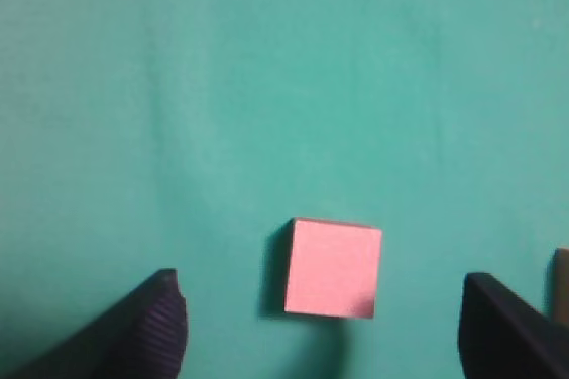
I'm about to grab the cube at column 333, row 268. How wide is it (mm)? 29mm
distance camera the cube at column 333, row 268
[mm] 158mm
